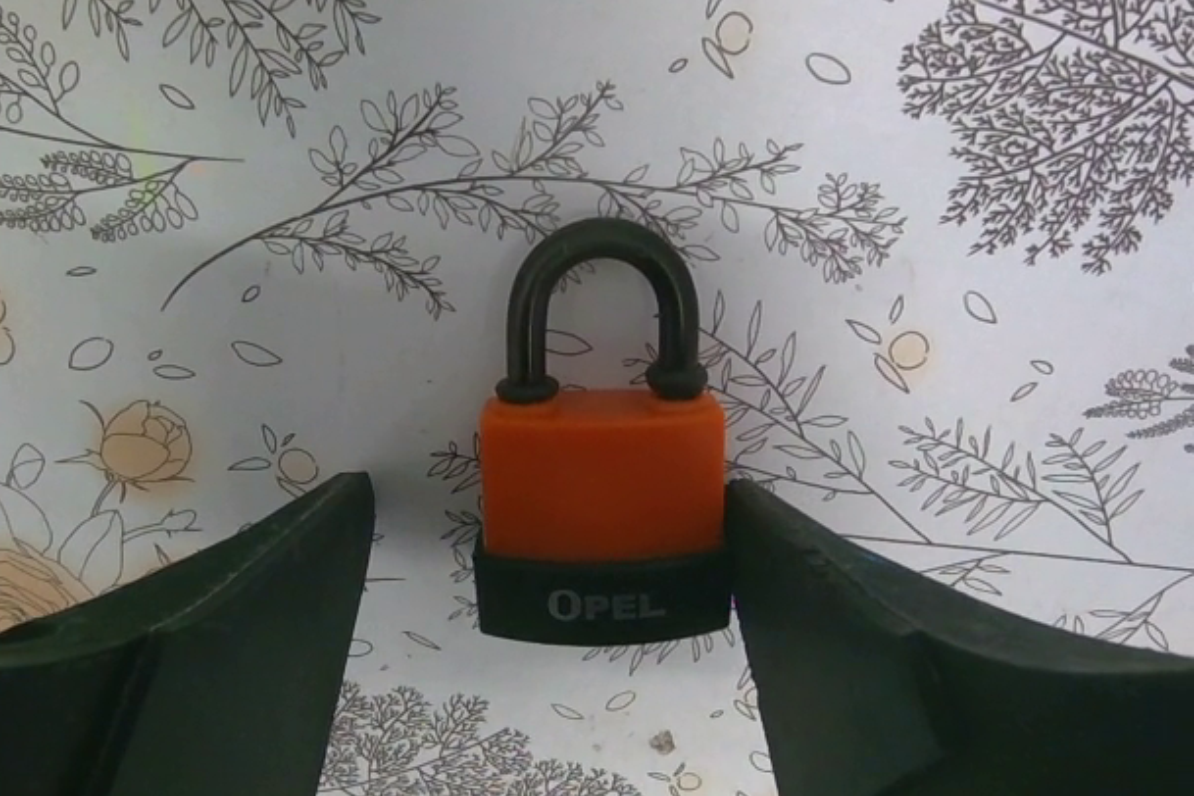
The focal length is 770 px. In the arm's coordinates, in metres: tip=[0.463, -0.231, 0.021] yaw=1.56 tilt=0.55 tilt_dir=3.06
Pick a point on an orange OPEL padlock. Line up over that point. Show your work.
Orange OPEL padlock: at (598, 547)
Spot straight below the gripper: (544, 496)
Gap right in the image ≈ 0.009 m
Gap up in the image ≈ -0.001 m
Image right, in the arm's axes = (cos(yaw), sin(yaw)) = (cos(1.56), sin(1.56)) = (0.011, 1.000)
Image up, in the arm's axes = (-sin(yaw), cos(yaw)) = (-1.000, 0.011)
Move = gap right · image right + gap up · image up = 0.009 · (0.011, 1.000) + (-0.001) · (-1.000, 0.011) = (0.001, 0.009) m
Goal = tip + move = (0.463, -0.231) + (0.001, 0.009) = (0.464, -0.222) m
Distance to move = √(0.001² + 0.009²) = 0.009 m
Lined up to begin with (within 0.02 m)? 0.009 < 0.02, so yes
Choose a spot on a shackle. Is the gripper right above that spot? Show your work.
Shackle: at (677, 377)
Spot straight below the gripper: (544, 496)
Gap right in the image ≈ 0.023 m
Gap up in the image ≈ 0.027 m
Image right, in the arm's axes = (cos(yaw), sin(yaw)) = (cos(1.56), sin(1.56)) = (0.011, 1.000)
Image up, in the arm's axes = (-sin(yaw), cos(yaw)) = (-1.000, 0.011)
Move = gap right · image right + gap up · image up = 0.023 · (0.011, 1.000) + 0.027 · (-1.000, 0.011) = (-0.027, 0.023) m
Goal = tip + move = (0.463, -0.231) + (-0.027, 0.023) = (0.436, -0.208) m
Distance to move = √((-0.027)² + 0.023²) = 0.035 m
Lined up (within 0.02 m)? 0.035 ≥ 0.02, so no
